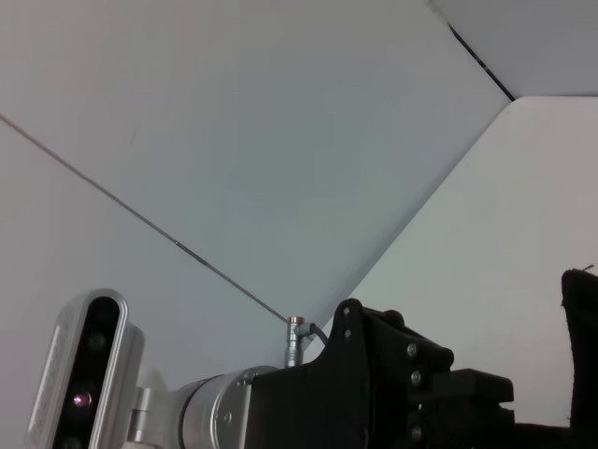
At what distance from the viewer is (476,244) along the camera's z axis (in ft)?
1.923

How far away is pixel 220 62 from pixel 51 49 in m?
0.167

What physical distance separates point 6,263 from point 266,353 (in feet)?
1.034

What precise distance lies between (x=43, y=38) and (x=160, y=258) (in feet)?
0.839

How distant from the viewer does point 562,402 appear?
401mm

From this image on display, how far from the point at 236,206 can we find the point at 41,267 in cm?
22.0

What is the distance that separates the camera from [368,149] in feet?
2.281

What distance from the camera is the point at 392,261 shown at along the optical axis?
2.257ft

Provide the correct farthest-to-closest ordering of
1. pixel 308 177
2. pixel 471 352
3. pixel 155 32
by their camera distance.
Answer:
pixel 308 177
pixel 155 32
pixel 471 352

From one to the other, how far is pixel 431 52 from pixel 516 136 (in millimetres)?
143

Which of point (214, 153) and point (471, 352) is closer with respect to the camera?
point (471, 352)

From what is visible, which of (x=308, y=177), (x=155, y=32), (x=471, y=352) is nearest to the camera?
(x=471, y=352)

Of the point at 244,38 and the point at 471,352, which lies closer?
the point at 471,352

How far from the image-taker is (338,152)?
2.248ft

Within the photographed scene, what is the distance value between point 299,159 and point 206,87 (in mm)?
135

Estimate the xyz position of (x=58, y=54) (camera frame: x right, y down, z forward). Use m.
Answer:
(-0.247, -0.171, 0.571)

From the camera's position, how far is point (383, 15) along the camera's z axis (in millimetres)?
660

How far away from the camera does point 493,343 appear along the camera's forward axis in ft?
1.587

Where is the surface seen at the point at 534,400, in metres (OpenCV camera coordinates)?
(0.168, 0.128, 0.419)

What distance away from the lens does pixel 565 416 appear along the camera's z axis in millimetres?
393

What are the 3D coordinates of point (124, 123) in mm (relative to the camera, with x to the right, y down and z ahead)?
(-192, -108, 605)

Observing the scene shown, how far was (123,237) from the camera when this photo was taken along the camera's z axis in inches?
24.90
